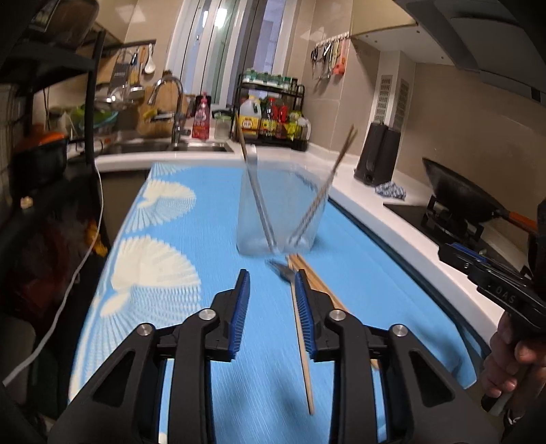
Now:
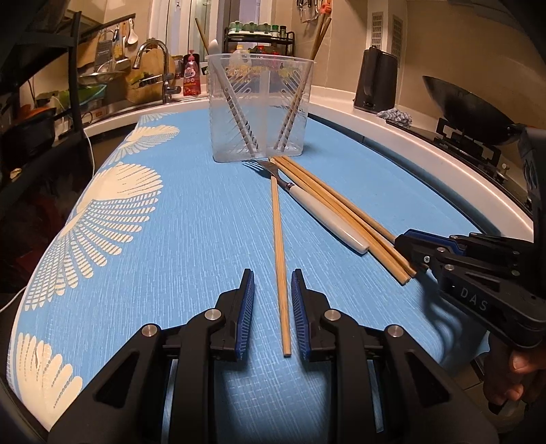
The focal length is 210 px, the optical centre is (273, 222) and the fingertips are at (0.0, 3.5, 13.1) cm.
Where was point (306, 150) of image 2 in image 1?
[315, 245]
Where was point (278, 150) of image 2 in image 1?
[292, 244]
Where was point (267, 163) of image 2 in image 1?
[286, 267]
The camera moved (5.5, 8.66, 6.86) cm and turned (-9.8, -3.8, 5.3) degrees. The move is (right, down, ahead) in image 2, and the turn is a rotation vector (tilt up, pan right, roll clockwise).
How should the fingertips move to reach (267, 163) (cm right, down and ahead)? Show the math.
Match in image 1: (286, 267)
Lens distortion: small
With the camera's turn undone = (286, 267) rotated by (9.8, 3.8, -5.3) degrees = (302, 229)
Shift in y = 229 − 163 = 66 px
Pixels from centre = 229 − 222 = 7 px
Depth = (focal length × move down − pixels from centre × move ahead) / shift = (210 × 8.66 − 7 × 6.86) / 66 = (1818.6 − 48.02) / 66 = 1770.58 / 66 = 26.8 cm
Right of the camera ≈ -0.8 cm
Down from the camera ≈ -7.7 cm
Offset = (right, down, depth) − fingertips = (-0.8, -7.7, 26.8) − (0.0, 3.5, 13.1) = (-0.8, -11.2, 13.7) cm
Is that point where the fingertips would close? no
